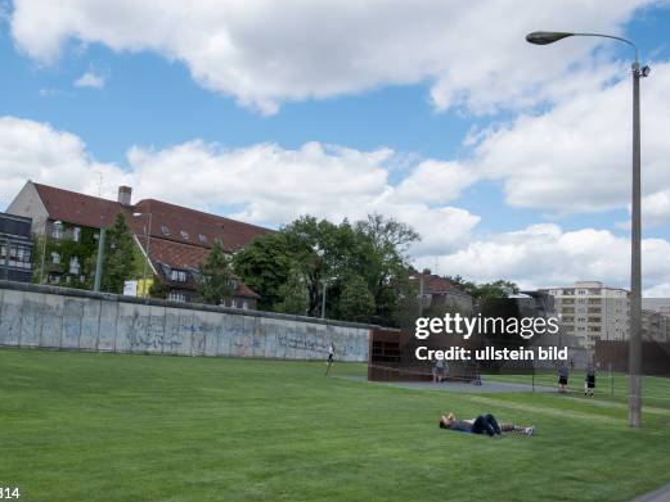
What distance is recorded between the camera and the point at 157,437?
1169 centimetres

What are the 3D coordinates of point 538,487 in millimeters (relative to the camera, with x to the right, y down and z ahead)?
(2919, 3401, 10120)

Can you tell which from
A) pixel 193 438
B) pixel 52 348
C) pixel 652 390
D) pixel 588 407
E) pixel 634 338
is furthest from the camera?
pixel 652 390

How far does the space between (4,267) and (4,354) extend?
177 ft

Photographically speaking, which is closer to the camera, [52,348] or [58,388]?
[58,388]

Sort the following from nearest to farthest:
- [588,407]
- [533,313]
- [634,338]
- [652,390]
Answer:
[634,338] < [588,407] < [652,390] < [533,313]

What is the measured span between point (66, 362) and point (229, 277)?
48678mm

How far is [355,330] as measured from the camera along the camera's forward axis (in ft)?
206

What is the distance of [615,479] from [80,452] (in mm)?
8214

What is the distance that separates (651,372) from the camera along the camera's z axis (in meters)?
78.5

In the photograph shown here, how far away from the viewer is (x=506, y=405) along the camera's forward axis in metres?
25.8

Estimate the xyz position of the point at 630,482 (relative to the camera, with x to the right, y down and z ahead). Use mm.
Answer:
(4675, 3660, 11143)

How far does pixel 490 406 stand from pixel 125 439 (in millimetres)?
16433

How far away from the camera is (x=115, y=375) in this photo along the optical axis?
77.7 ft

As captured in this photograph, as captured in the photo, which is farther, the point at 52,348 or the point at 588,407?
the point at 52,348

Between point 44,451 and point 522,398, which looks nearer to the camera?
point 44,451

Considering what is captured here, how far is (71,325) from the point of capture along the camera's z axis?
124 ft

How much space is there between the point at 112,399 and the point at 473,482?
32.4 ft

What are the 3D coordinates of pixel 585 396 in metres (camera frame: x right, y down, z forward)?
(12.29, 7.13, 34.53)

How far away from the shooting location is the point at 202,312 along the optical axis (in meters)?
46.9

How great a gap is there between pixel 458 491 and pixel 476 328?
1647 inches

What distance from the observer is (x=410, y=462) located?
1124 centimetres

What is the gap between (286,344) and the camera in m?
53.9
